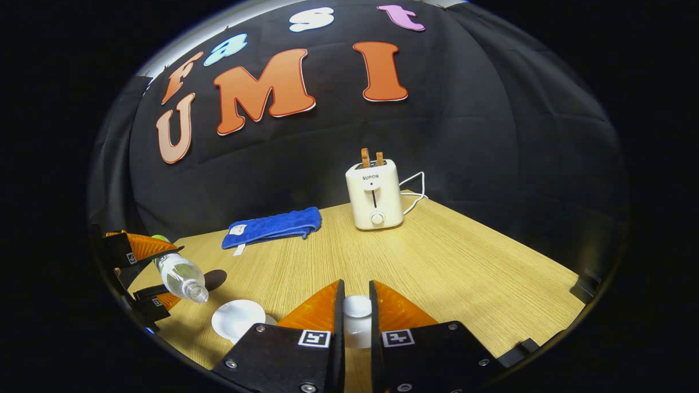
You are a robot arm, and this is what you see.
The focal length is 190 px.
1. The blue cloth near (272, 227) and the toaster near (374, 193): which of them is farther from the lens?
Ranking the blue cloth near (272, 227) and the toaster near (374, 193) by depth, the farther comes out as the blue cloth.
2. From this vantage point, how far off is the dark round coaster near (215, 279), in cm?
The dark round coaster near (215, 279) is at a depth of 29.8 cm.
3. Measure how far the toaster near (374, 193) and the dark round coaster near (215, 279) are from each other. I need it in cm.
The vector from the toaster near (374, 193) to the dark round coaster near (215, 279) has a length of 44.1 cm.
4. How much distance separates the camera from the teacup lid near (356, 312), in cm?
The range from the camera to the teacup lid near (356, 312) is 10.1 cm.
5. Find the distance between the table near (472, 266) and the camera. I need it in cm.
From the viewpoint of this photo, the table near (472, 266) is 22.0 cm away.
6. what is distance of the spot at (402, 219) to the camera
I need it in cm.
The spot at (402, 219) lies at roughly 43.5 cm from the camera.
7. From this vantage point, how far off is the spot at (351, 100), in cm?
The estimated depth of the spot at (351, 100) from the camera is 54.8 cm.
